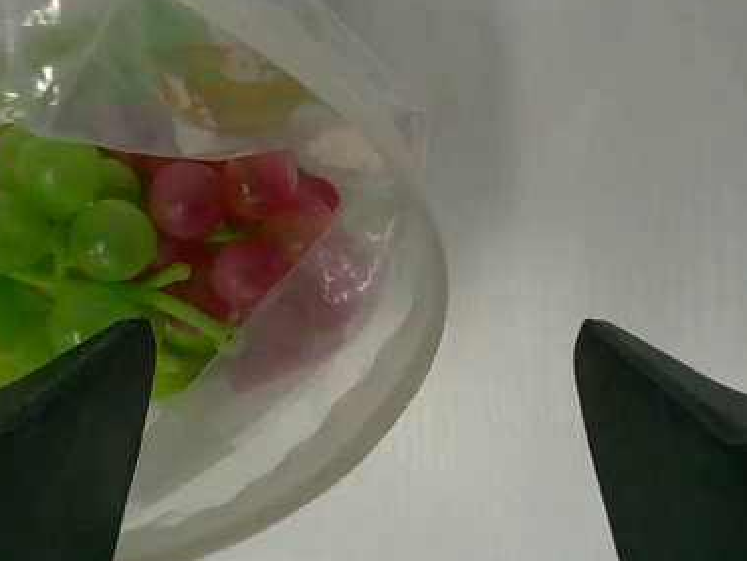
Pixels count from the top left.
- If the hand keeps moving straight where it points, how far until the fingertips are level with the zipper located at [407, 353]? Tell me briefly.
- 67 mm.
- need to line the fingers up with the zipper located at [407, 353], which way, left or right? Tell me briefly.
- From what I can see, right.
